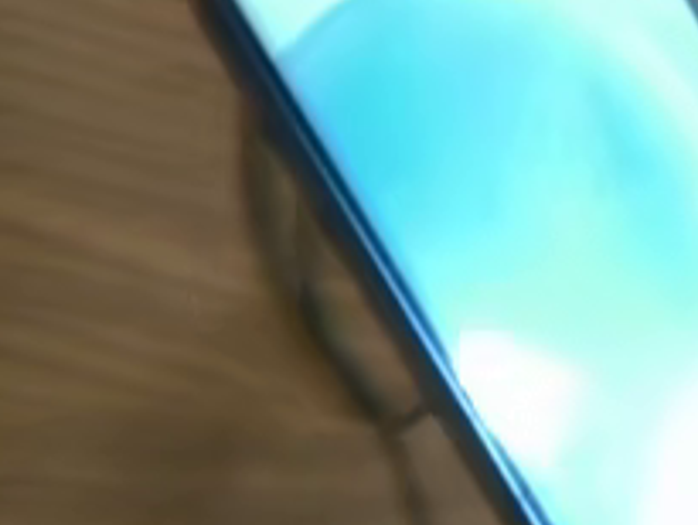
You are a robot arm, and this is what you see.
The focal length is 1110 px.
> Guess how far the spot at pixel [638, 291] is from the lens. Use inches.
Estimated at 6.4 in.
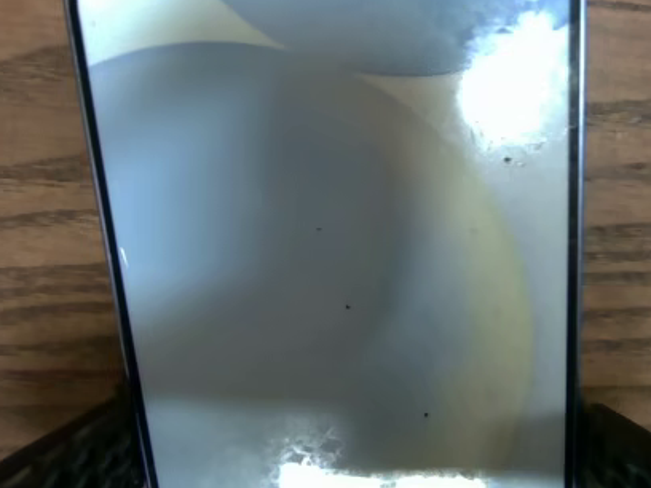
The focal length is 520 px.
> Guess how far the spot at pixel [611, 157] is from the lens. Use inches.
Estimated at 3.3 in.
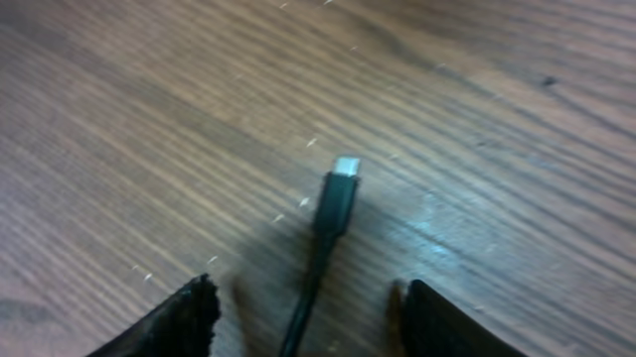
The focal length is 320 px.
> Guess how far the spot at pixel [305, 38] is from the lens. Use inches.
Estimated at 5.3 in.
